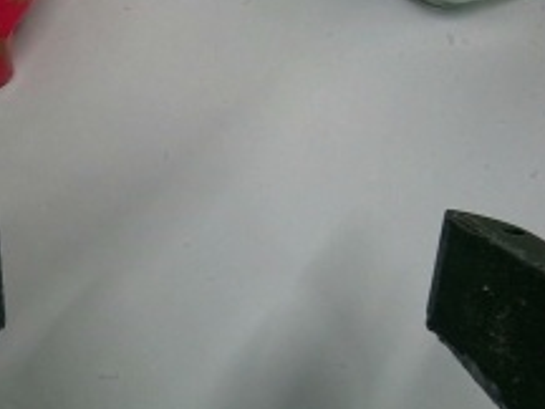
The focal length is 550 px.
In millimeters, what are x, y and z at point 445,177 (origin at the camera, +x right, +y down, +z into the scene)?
(47, -7, 163)

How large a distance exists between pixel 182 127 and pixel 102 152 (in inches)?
0.93

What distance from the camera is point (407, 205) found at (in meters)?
0.154

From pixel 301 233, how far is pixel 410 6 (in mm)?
107

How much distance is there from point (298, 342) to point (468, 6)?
0.149m

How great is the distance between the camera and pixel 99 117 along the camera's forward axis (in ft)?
0.470

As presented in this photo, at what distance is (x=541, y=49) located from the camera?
208 mm

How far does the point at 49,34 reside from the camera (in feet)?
0.509

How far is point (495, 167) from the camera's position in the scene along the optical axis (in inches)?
6.71

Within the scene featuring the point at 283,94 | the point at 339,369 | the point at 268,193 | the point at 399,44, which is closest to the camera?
the point at 339,369

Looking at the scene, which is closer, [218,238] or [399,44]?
[218,238]

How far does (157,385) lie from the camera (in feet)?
0.365

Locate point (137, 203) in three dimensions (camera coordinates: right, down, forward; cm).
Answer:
(-3.3, 0.0, 13.2)

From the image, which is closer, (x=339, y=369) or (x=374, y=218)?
(x=339, y=369)

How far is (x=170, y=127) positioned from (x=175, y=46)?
32 millimetres

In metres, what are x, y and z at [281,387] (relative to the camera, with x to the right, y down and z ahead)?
(0.001, 0.039, 0.118)

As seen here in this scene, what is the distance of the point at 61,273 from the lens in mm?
118

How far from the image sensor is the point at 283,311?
0.128 meters

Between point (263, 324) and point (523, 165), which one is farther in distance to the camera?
point (523, 165)

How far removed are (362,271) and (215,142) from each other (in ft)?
0.165

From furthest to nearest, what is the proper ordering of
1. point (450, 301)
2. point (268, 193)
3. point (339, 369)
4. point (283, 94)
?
point (283, 94) → point (268, 193) → point (339, 369) → point (450, 301)

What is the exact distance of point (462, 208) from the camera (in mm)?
159

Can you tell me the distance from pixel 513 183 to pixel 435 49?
54 mm
